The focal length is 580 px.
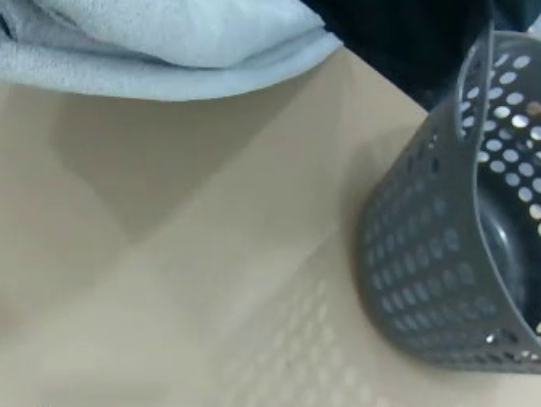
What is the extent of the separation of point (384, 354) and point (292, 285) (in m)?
0.10

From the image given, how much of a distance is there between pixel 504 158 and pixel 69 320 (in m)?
0.42

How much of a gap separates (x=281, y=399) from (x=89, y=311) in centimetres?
16.9

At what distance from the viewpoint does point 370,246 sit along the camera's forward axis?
467 mm

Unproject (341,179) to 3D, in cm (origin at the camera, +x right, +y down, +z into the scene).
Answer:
(6.5, -2.3, 53.4)

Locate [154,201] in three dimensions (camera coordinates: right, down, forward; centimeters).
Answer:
(-9.5, -0.2, 47.5)

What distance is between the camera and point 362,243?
1.621 ft

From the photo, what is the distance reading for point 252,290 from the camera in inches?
18.60

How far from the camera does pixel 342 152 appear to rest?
0.55 metres

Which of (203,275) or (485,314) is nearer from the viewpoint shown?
(485,314)

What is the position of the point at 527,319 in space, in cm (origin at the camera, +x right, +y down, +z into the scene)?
(25.8, 10.9, 53.3)

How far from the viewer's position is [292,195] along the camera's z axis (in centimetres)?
51.3

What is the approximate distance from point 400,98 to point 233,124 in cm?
18.5

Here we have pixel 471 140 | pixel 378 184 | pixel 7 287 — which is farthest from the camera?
pixel 378 184

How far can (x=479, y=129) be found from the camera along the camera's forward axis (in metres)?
0.30

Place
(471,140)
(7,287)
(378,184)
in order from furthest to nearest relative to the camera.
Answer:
1. (378,184)
2. (7,287)
3. (471,140)

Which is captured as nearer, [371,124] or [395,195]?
[395,195]

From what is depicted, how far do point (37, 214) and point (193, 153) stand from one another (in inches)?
5.62

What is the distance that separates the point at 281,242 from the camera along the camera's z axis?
49.5 centimetres

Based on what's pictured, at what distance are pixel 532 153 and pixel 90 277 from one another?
15.86 inches

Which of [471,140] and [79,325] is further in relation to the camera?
[79,325]

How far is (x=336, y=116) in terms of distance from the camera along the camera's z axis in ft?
1.83

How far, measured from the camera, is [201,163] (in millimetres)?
499
